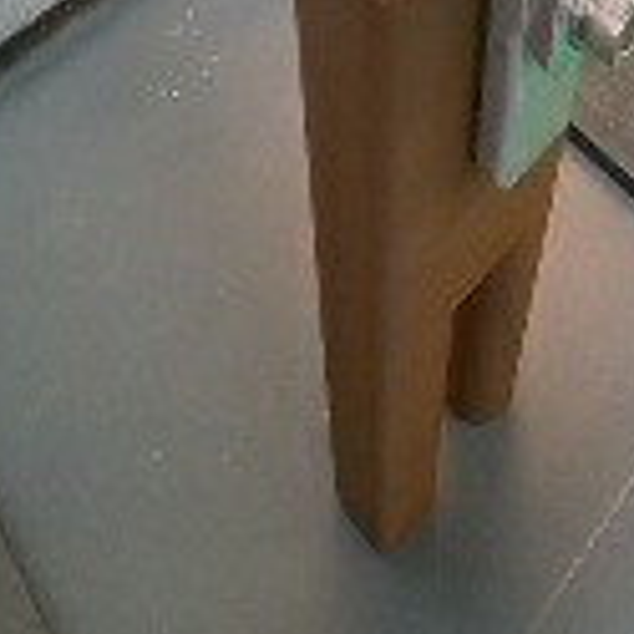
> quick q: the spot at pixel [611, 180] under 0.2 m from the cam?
no
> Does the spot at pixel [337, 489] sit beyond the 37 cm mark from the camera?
no
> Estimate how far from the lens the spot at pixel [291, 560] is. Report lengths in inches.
9.2 in
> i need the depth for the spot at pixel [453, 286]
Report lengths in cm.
17.2 cm
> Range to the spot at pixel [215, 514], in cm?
24.3 cm
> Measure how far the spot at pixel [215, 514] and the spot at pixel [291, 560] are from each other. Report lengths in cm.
2.5 cm
